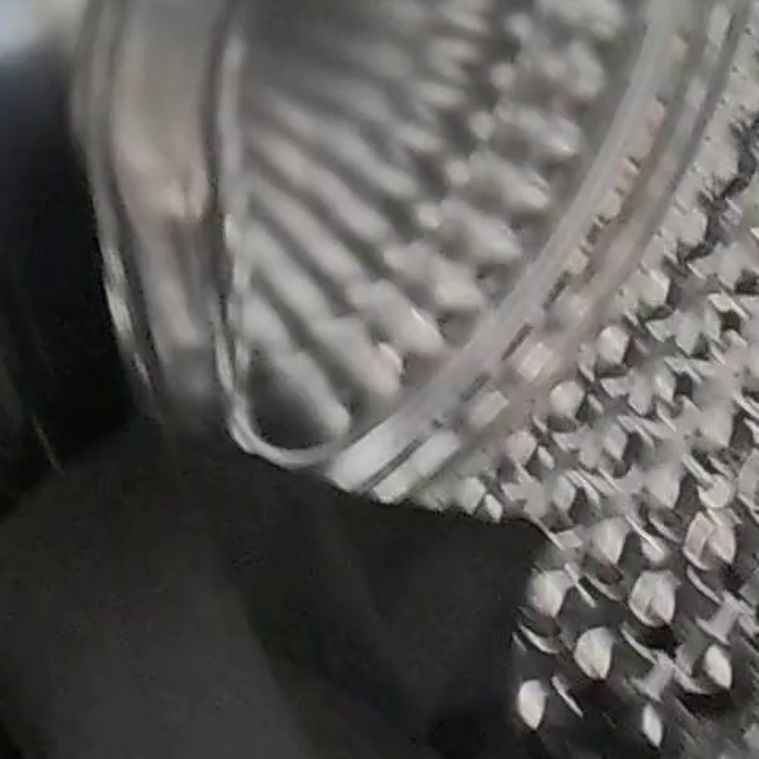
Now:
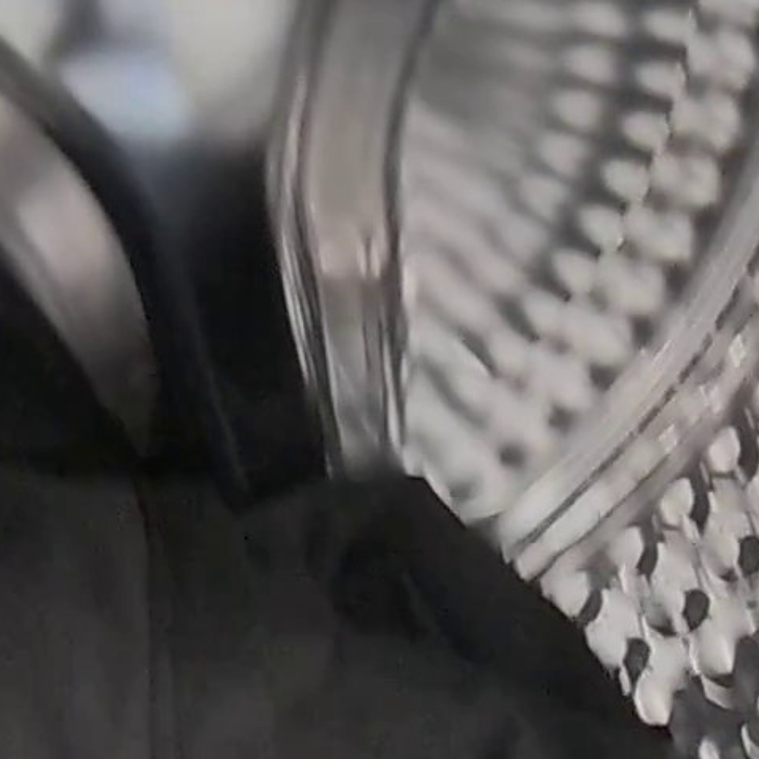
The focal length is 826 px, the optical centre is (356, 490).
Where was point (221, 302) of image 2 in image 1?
[45, 245]
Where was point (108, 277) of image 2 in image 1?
out of view
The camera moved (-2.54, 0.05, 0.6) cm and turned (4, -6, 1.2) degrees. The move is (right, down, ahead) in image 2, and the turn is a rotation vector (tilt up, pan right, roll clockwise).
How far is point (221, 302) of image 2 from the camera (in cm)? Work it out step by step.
In image 1: (45, 245)
Lens distortion: too large to triangulate
Estimated depth ≈ 20.7 cm
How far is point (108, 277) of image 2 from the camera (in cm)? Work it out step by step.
In image 1: out of view, so can't triangulate
Estimated depth ≈ 19.7 cm
